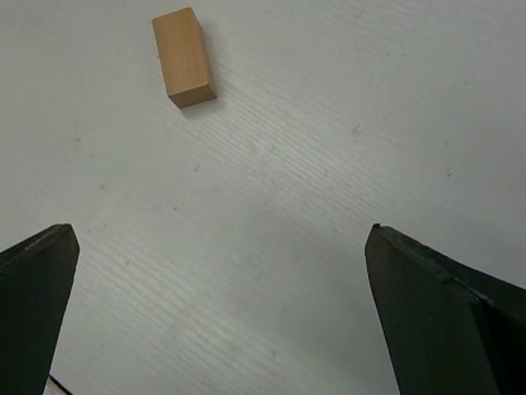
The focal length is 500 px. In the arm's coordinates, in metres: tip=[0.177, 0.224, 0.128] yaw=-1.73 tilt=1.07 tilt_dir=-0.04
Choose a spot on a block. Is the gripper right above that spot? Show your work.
Block: pixel (178, 30)
Spot straight below the gripper: (269, 251)
Gap right in the image ~ -0.046 m
Gap up in the image ~ 0.124 m
Image right, in the arm's axes = (cos(yaw), sin(yaw)) = (cos(-1.73), sin(-1.73)) = (-0.159, -0.987)
Image up, in the arm's axes = (-sin(yaw), cos(yaw)) = (0.987, -0.159)
Move = gap right * image right + gap up * image up = -0.046 * (-0.159, -0.987) + 0.124 * (0.987, -0.159) = (0.130, 0.026) m
Target = tip + move = (0.177, 0.224) + (0.130, 0.026) = (0.307, 0.250) m
Length of the move = sqrt(0.130**2 + 0.026**2) = 0.133 m
Lined up (within 0.02 m)? 0.133 >= 0.02, so no
